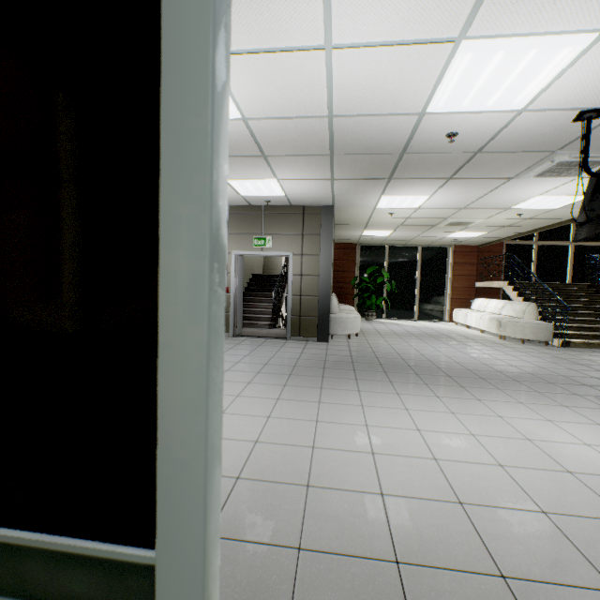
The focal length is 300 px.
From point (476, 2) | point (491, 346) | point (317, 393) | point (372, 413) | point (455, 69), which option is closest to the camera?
point (476, 2)

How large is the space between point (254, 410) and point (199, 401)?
3076 mm

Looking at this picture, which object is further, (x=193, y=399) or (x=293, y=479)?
(x=293, y=479)

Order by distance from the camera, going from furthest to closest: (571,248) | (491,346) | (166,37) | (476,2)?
(571,248), (491,346), (476,2), (166,37)

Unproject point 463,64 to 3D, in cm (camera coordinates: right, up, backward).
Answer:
(138, 199, -253)

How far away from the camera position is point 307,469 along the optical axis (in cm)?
226

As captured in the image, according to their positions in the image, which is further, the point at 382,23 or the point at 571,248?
the point at 571,248

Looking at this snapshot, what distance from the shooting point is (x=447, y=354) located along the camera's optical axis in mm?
6398

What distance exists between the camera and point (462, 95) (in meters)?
2.94

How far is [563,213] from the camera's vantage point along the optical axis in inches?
280

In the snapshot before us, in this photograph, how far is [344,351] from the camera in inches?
253

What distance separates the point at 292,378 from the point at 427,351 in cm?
374

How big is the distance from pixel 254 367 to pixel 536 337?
24.8 ft

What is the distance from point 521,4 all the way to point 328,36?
1.29m

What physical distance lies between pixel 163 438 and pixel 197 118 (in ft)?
1.44

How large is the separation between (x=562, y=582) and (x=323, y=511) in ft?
3.89

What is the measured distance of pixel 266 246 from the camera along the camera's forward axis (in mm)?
7367

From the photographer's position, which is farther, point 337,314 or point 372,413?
point 337,314

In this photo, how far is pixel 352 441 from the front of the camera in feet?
8.84

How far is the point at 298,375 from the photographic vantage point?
4586mm

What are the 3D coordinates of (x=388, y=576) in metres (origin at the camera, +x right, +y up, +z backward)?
(0.43, -1.33, -1.45)

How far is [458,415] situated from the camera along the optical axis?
3.32 metres

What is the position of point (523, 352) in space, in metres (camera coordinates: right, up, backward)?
(5.20, -1.21, -6.98)
